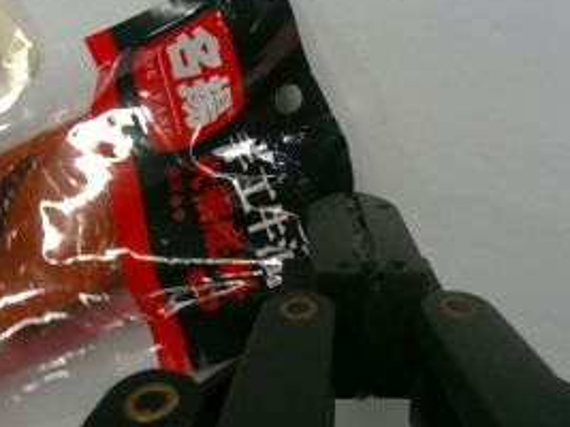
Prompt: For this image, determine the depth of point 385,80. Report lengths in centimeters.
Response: 14.4 cm

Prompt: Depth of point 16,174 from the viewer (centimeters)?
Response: 14.0 cm

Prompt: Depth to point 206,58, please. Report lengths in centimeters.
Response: 13.8 cm

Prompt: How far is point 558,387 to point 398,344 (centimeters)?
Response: 2.8 cm

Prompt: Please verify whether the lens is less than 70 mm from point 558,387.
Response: Yes

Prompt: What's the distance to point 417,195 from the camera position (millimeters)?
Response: 135 mm

